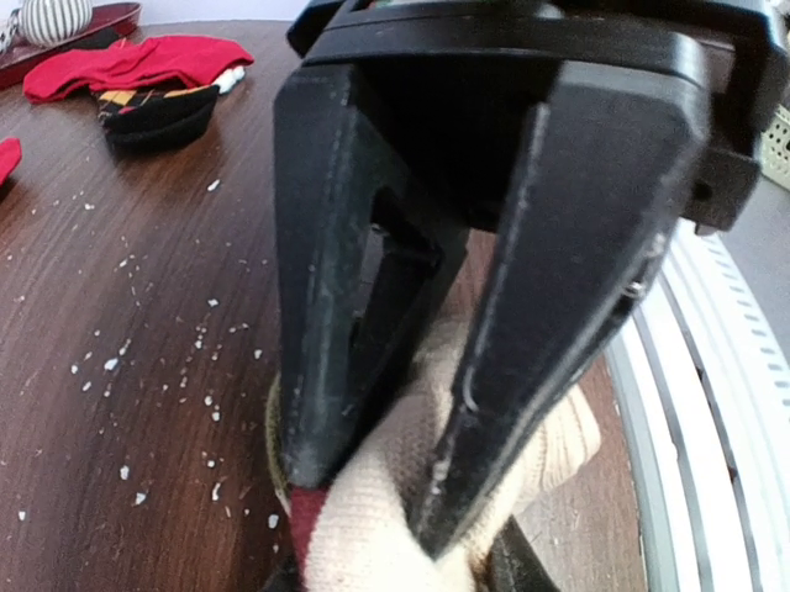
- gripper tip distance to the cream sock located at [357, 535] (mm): 45
